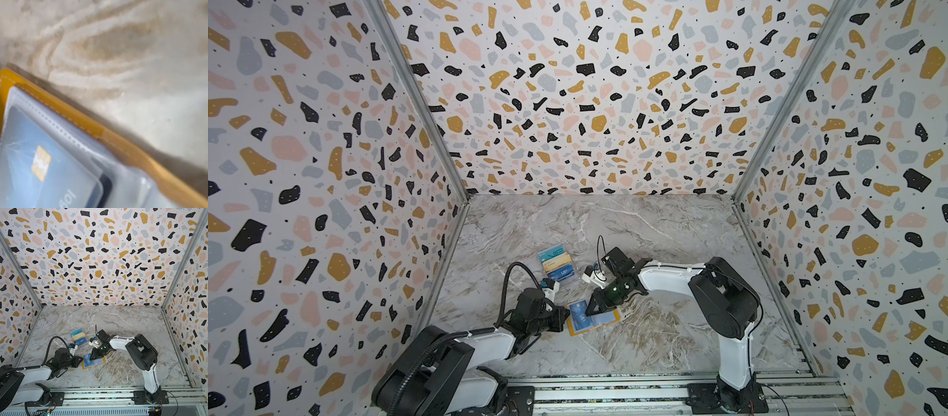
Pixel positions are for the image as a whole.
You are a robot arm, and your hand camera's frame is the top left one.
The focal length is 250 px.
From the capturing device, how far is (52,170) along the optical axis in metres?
0.09

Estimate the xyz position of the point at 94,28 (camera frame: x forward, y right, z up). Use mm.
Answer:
(90, -4, 23)

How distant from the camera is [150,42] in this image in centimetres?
8.1

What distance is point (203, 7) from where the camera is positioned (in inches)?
2.93

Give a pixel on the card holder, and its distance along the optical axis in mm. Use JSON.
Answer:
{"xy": [187, 193], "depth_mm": 73}

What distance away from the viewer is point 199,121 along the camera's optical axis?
0.07 m

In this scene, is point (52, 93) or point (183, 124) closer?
point (183, 124)

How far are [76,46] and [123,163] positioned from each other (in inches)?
1.63

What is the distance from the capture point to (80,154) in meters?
0.09

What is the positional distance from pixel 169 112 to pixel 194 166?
0.61 inches

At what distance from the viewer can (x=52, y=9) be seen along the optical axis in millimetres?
98

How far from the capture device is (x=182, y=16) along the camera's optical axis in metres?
0.08

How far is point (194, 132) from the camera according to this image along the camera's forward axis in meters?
0.08

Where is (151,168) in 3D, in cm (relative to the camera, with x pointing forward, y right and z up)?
(7.9, 1.3, -1.8)

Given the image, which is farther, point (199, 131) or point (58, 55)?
point (58, 55)

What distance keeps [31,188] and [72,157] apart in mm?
24
